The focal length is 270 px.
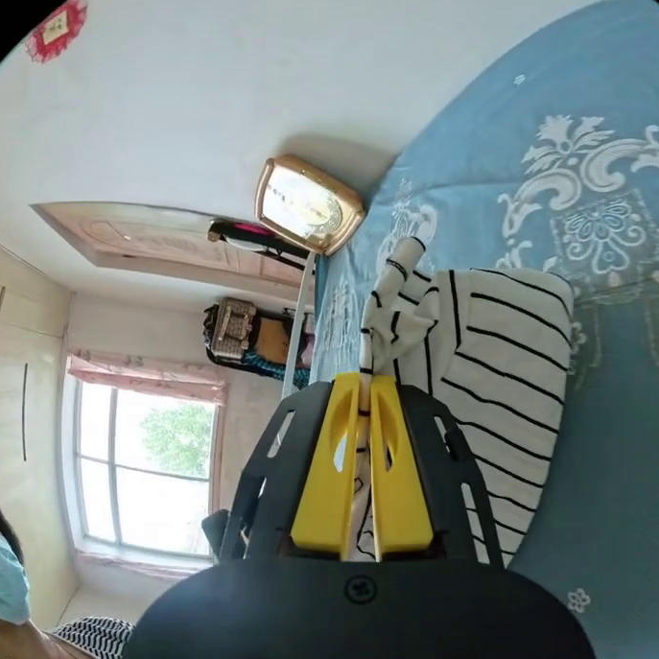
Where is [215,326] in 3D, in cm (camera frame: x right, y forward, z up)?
(-152.1, 346.8, 7.9)

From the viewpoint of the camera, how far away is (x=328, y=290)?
158.6 cm

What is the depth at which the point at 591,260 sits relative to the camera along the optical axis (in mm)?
260

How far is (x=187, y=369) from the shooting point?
4.175 meters

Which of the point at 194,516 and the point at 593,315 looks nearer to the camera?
the point at 593,315

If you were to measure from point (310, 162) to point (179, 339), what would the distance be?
3981 millimetres

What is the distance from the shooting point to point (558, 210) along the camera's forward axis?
0.322 meters

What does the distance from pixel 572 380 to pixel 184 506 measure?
5882 millimetres

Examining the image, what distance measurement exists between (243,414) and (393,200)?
14.293 ft

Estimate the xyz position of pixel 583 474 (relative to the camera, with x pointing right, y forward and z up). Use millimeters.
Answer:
(299, 190, -156)

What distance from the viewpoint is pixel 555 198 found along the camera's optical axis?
328mm

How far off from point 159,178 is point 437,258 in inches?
64.74

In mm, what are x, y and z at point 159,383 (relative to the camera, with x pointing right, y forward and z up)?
(-2930, 4085, -781)

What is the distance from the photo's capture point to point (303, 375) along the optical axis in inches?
148.66

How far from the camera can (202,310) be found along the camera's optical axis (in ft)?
13.749

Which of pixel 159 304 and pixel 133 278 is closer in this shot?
pixel 133 278

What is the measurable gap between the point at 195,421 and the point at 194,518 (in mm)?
1954

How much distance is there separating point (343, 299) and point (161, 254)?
2.503 m

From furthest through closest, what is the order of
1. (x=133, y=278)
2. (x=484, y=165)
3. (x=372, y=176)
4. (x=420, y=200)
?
(x=133, y=278) → (x=372, y=176) → (x=420, y=200) → (x=484, y=165)

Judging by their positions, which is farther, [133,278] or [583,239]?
[133,278]

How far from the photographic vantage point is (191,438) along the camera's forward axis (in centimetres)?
430.2

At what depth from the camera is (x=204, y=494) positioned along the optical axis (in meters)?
4.176

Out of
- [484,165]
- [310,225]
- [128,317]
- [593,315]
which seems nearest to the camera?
[593,315]
